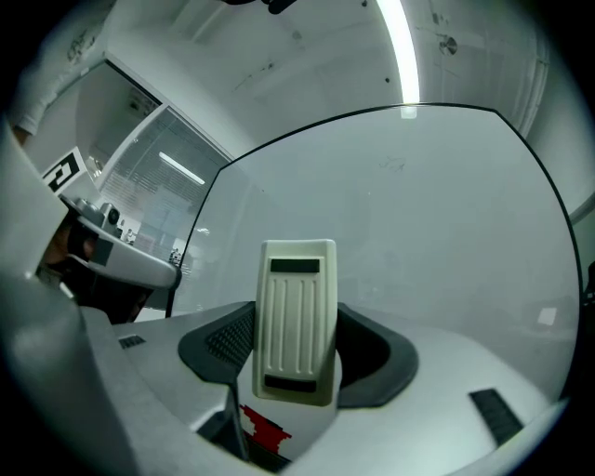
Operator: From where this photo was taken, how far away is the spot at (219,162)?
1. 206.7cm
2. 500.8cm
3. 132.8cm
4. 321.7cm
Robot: 3.
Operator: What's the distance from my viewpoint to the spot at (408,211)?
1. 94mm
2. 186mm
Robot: 2.
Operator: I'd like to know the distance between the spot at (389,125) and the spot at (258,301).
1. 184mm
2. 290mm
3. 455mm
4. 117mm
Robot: 3.
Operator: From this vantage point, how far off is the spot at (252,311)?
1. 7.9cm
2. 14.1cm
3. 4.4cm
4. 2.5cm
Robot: 1.
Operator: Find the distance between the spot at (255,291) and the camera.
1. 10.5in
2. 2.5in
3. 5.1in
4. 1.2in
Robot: 1.
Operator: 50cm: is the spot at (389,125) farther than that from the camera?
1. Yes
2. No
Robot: 2.
